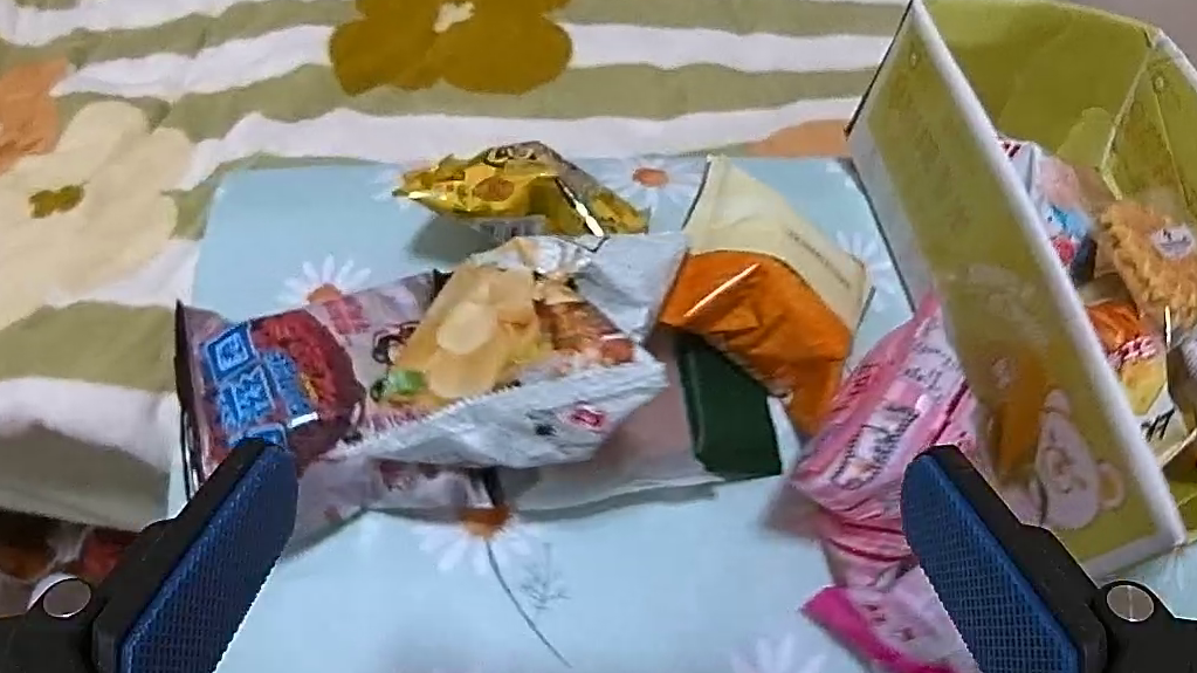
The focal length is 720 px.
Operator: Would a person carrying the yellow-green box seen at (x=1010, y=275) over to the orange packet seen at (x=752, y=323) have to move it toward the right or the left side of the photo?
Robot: left
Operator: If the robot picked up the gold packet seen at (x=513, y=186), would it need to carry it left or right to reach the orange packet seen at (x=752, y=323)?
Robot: right
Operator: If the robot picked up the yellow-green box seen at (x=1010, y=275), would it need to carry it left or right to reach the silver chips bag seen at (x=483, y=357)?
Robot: left
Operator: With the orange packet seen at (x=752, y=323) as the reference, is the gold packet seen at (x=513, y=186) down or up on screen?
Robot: up
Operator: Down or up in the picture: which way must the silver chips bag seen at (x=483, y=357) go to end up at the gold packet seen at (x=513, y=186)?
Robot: up
